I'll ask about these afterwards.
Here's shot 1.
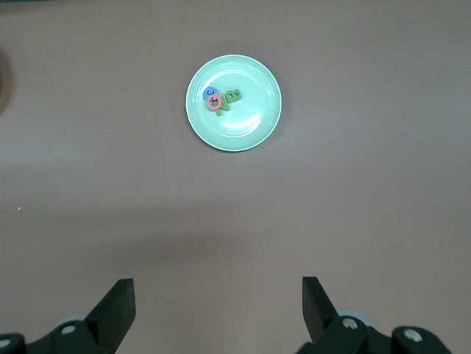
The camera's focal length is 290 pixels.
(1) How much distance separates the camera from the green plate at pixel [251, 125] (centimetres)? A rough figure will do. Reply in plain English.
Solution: About 61 centimetres from the camera.
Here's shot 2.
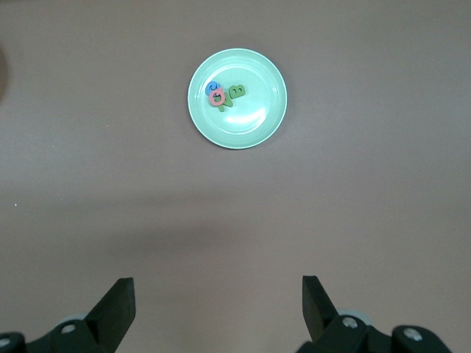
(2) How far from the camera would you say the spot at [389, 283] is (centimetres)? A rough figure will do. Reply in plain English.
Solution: 62 centimetres or so.
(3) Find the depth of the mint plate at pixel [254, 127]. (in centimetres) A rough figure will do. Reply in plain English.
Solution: Roughly 59 centimetres.
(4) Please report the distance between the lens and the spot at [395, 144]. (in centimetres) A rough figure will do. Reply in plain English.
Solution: Its depth is about 60 centimetres.
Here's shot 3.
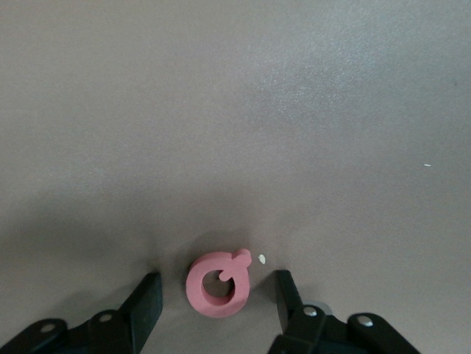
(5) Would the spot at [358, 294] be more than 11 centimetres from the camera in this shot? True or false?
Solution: True.
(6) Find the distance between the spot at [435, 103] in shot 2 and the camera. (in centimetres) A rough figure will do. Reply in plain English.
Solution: The depth is 59 centimetres.
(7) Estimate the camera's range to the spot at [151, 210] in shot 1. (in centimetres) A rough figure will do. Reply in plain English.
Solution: Estimated at 62 centimetres.
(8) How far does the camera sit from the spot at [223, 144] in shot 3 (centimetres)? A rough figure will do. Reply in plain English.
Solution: It's about 14 centimetres away.
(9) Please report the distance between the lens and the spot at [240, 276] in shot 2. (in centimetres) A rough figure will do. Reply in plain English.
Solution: Somewhere near 62 centimetres.
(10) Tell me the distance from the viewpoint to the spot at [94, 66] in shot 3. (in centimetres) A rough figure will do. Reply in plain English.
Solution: Maybe 14 centimetres.
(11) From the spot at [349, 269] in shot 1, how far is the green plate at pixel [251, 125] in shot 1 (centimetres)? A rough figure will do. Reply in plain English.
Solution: Looks like 38 centimetres.
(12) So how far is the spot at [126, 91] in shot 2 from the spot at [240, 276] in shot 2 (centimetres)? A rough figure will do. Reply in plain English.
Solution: About 46 centimetres, straight-line.
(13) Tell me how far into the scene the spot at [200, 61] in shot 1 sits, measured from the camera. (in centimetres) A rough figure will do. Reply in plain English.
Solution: 61 centimetres.
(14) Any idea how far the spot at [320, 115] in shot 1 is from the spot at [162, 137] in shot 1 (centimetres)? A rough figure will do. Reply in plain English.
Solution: Around 34 centimetres.
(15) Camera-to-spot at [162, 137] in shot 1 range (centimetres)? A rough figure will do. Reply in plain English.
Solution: About 62 centimetres.
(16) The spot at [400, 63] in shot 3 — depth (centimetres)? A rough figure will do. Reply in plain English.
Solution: Estimated at 14 centimetres.
